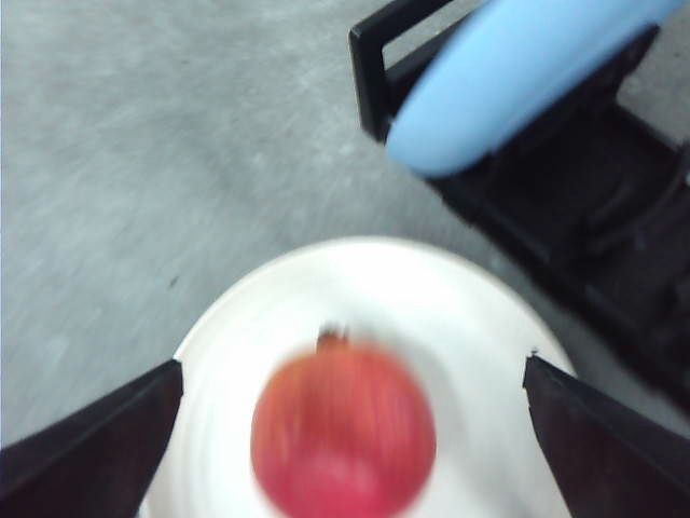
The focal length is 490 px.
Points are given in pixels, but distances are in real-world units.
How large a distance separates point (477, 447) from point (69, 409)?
213 mm

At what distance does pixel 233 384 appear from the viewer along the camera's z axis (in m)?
0.259

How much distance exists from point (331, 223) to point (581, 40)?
0.176 m

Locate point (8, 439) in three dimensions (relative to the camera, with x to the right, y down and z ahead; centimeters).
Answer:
(-18.4, 9.7, 25.9)

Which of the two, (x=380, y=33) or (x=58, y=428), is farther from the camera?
(x=380, y=33)

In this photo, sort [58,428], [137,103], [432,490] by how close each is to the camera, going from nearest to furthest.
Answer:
1. [58,428]
2. [432,490]
3. [137,103]

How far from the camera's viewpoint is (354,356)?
0.699ft

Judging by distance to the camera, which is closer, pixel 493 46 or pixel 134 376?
pixel 493 46

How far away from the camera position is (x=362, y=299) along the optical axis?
0.271 meters

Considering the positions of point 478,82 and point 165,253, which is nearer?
point 478,82

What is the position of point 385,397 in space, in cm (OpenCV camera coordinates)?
(1.3, 5.7, 19.7)

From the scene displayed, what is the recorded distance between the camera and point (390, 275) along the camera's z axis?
26.2 centimetres

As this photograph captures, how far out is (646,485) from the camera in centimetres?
7.5

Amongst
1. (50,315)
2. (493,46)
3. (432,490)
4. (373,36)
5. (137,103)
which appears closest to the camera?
(493,46)

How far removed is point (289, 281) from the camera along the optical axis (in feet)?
0.869

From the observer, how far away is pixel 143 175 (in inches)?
12.67

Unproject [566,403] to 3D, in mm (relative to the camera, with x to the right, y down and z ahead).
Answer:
(43, 30, 100)

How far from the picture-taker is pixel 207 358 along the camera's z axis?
0.258m

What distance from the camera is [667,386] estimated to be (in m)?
0.228

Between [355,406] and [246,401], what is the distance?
0.278 feet

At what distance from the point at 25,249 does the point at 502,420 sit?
29.9cm

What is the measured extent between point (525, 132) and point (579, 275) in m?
0.074

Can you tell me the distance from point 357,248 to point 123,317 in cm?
14.2
